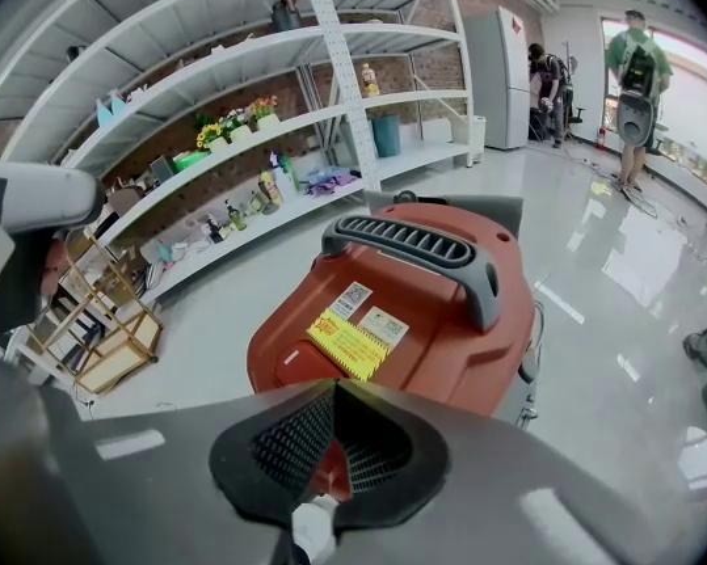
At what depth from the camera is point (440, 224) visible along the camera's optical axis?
0.557 ft

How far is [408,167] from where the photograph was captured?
1142mm

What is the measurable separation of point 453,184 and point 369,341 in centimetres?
143.1

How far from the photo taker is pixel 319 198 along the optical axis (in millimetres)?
999

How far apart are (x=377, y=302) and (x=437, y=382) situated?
0.219 ft

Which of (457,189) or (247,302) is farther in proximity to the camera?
(457,189)

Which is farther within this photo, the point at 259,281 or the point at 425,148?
the point at 425,148

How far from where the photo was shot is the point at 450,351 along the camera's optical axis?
0.110 m

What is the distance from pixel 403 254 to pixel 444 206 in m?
0.112

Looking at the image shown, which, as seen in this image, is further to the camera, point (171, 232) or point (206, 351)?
point (171, 232)

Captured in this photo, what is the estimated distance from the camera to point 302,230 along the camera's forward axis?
3.765 ft

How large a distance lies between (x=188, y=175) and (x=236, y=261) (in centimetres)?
56.1

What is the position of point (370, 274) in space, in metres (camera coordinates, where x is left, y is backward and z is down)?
(-0.014, -0.158, -0.006)

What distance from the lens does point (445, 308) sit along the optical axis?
0.125 meters

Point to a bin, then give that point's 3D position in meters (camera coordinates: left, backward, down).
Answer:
(386, 131), at (-0.226, -1.132, -0.991)

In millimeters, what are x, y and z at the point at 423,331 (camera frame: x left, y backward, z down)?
(-45, -122, 31)

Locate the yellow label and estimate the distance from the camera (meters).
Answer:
[349, 346], 0.128 meters

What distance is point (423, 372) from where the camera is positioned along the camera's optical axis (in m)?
0.109

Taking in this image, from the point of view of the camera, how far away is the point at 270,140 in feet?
3.912
